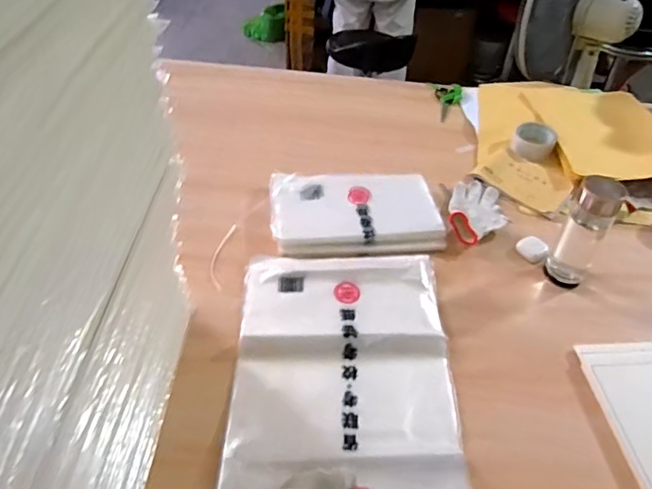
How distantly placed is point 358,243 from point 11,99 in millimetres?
657

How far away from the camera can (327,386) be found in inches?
27.34

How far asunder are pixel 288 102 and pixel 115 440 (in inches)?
33.35

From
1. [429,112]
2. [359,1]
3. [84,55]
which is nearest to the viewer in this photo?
[84,55]

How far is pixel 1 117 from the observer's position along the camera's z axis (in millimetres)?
236

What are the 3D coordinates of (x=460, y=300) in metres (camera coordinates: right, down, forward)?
(0.213, 0.088, 0.805)

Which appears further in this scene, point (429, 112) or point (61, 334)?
point (429, 112)

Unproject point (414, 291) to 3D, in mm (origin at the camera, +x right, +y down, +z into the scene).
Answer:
(142, 73, 812)

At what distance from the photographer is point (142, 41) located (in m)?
0.42

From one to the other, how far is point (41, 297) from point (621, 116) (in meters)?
1.27

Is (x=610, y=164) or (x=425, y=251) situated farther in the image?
(x=610, y=164)

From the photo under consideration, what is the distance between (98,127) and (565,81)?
1420mm

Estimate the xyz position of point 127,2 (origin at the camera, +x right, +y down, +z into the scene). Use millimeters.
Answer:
(-143, -176, 373)

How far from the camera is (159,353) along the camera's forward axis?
661 millimetres

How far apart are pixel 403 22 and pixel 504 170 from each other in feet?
5.27

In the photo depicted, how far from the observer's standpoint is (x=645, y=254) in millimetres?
936

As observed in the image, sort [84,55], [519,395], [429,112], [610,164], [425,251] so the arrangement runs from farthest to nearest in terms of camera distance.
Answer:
1. [429,112]
2. [610,164]
3. [425,251]
4. [519,395]
5. [84,55]

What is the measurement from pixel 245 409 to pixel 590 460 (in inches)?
17.08

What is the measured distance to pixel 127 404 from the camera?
1.857 feet

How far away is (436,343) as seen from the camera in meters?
0.74

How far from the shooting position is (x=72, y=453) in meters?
0.38

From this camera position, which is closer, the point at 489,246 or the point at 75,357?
the point at 75,357

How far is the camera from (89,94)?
335 mm
